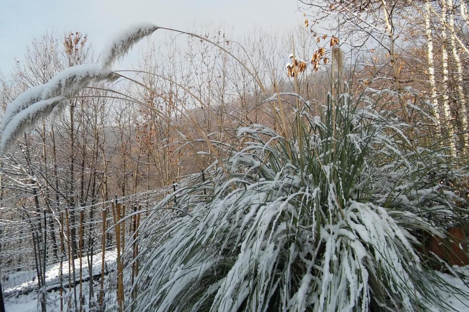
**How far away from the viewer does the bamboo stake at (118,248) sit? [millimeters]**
4277 mm

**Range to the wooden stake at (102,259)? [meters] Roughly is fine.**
4.58 m

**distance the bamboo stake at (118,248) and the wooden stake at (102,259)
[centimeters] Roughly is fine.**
45 cm

